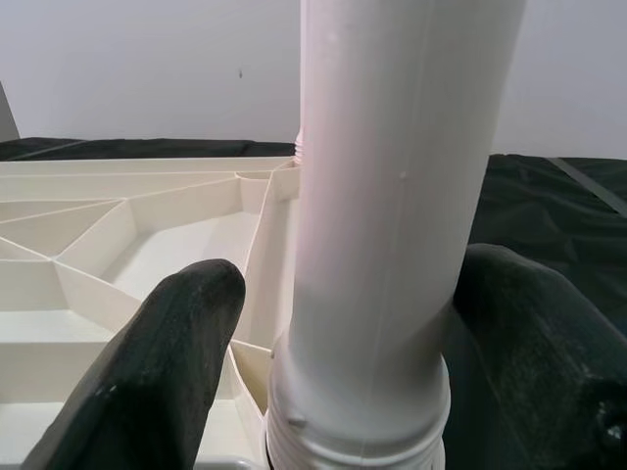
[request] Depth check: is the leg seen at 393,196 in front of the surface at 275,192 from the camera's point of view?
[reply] yes
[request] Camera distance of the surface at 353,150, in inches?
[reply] 2.5 inches
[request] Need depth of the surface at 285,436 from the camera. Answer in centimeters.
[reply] 8.6 centimeters
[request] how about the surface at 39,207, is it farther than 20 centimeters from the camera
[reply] yes
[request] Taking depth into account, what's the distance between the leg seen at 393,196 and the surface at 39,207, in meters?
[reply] 0.331 meters
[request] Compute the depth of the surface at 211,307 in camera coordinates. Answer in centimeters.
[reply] 7.8 centimeters
